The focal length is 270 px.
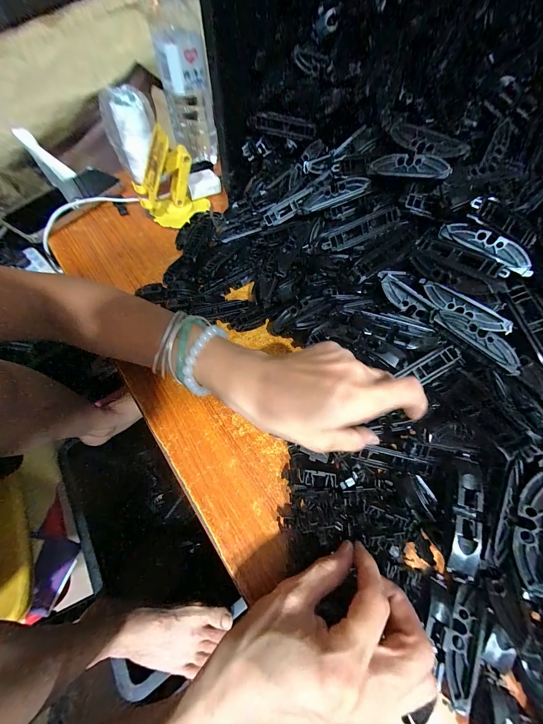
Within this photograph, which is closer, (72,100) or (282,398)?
(282,398)

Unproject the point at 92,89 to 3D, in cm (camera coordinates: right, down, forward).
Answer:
(-39.7, -60.5, 59.8)

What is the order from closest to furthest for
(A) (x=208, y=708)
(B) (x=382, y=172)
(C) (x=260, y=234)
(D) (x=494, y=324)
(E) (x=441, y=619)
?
(A) (x=208, y=708) < (E) (x=441, y=619) < (D) (x=494, y=324) < (B) (x=382, y=172) < (C) (x=260, y=234)

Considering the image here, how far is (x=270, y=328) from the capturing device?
12.14 inches

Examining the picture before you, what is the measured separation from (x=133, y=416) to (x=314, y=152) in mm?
532

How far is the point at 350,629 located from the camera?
0.457ft

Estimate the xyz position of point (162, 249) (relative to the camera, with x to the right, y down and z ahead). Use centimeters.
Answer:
(-15.4, -15.9, 38.2)

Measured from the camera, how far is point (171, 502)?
26.54 inches

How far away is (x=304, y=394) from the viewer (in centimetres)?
17.2

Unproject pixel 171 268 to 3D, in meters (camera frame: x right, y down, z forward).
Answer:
(-0.125, -0.117, 0.338)

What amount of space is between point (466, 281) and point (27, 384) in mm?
445

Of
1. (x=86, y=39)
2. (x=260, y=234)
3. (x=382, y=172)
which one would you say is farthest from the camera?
(x=86, y=39)

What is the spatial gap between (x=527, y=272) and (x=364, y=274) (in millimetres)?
139

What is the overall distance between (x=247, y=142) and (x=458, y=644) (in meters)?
0.53

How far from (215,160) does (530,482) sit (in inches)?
24.93

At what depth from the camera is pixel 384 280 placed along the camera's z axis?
9.67 inches

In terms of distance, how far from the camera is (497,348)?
21.8cm

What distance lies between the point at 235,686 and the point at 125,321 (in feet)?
0.79

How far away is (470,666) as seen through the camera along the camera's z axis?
170mm

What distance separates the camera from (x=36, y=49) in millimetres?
621

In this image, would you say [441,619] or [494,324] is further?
[494,324]

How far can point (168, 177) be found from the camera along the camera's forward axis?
445 millimetres

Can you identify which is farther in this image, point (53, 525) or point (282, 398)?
point (53, 525)
